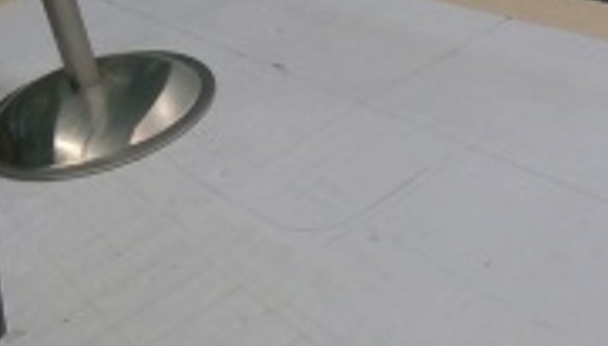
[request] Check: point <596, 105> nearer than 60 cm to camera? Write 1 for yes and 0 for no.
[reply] 1
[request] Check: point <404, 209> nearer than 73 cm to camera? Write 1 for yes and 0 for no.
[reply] 1
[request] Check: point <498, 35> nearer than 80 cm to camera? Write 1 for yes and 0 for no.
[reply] 1
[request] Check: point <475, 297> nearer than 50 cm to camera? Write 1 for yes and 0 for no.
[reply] 1
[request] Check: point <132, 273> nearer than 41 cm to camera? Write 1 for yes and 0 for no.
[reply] 1
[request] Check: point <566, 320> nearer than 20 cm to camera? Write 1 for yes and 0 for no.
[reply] 0
